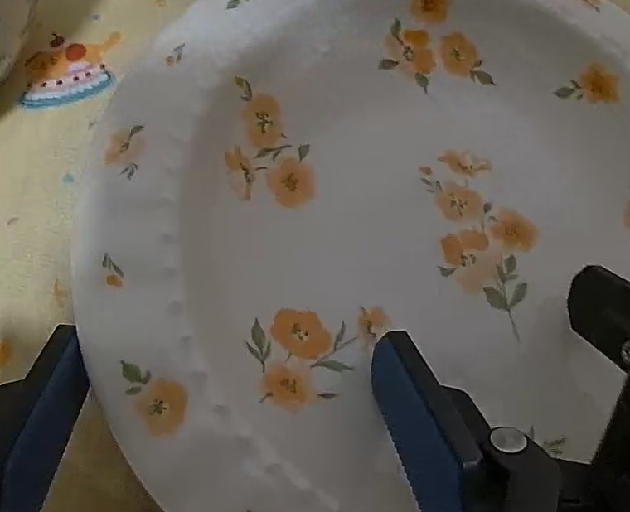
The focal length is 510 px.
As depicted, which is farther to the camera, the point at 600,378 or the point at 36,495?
the point at 600,378

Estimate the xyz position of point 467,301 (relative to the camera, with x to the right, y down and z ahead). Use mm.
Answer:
(43, 13, 140)

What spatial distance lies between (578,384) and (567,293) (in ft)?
0.089

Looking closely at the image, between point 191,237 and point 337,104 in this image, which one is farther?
point 337,104

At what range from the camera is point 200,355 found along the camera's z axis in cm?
10.7

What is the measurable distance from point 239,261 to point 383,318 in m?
0.042

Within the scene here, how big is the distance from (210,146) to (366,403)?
0.255 feet

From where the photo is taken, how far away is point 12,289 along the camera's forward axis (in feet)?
0.448

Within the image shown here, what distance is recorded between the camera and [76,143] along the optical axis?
0.499ft

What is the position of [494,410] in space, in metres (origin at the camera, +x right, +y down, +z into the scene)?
(0.051, 0.043, 0.132)

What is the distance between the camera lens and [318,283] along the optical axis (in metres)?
0.135

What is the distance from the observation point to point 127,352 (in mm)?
103

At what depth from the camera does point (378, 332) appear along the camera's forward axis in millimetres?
135

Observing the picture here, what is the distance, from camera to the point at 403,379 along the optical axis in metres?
0.104

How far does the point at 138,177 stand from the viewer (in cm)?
11.6

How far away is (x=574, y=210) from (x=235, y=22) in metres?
0.118

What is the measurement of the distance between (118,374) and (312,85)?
9.5cm

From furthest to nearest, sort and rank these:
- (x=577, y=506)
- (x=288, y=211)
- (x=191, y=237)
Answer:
1. (x=288, y=211)
2. (x=191, y=237)
3. (x=577, y=506)

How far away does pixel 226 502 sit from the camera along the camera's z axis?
0.314ft

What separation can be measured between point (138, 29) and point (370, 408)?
0.152 m

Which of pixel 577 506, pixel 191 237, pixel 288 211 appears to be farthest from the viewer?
pixel 288 211

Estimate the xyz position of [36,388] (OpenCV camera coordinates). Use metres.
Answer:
(-0.053, 0.027, 0.086)

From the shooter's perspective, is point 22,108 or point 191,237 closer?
point 191,237
